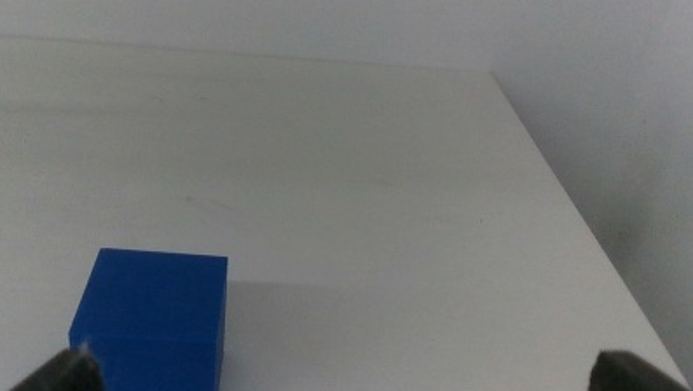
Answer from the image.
Input: Looking at this photo, is the spot at (30, 6) farther from the camera than the blue cube at (154, 341)?
Output: yes
Input: For this image, determine the depth of the spot at (96, 2). Reply in plain English.
Output: Somewhere near 61.4cm.
Input: What's the distance from my viewpoint to the spot at (412, 260)? Reply in plain English.
Output: I'd say 41.8cm.
